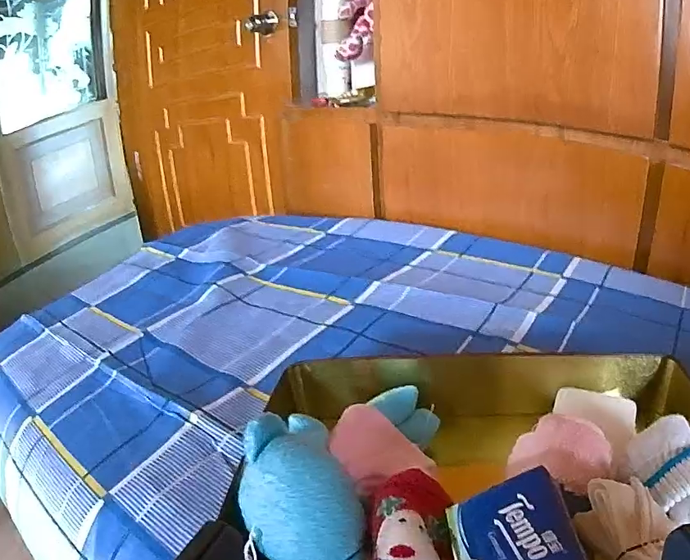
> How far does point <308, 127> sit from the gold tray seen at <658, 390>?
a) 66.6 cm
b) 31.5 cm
a
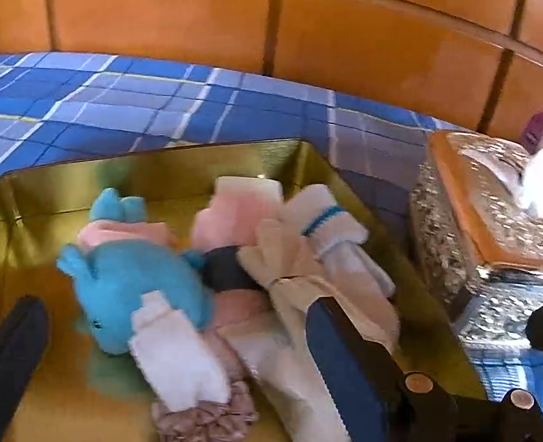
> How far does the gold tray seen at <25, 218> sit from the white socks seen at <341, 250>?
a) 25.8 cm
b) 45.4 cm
a
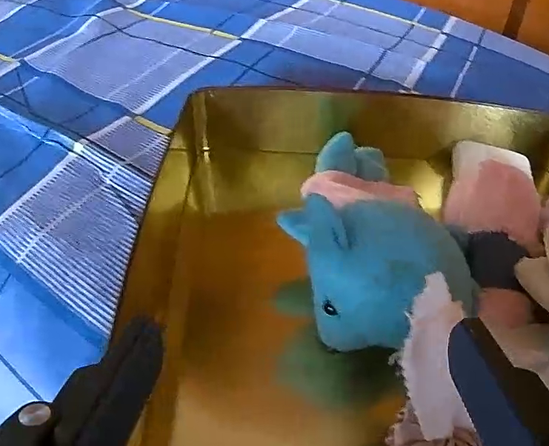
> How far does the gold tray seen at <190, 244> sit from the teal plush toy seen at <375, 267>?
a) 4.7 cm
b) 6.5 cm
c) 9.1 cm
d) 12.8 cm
d
